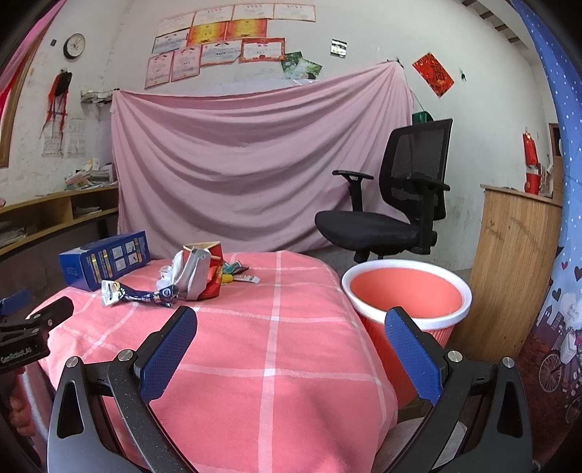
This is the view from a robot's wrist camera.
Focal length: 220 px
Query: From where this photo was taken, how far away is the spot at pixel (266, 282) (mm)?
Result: Maybe 382 millimetres.
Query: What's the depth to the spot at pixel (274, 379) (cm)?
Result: Looks like 16 centimetres.
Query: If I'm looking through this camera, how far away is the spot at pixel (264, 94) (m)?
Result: Roughly 1.05 metres from the viewpoint.
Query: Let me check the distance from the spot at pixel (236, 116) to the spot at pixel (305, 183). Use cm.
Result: Somewhere around 55 centimetres.
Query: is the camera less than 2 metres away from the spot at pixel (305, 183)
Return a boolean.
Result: True
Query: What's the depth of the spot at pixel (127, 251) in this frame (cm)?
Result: I'd estimate 38 centimetres.
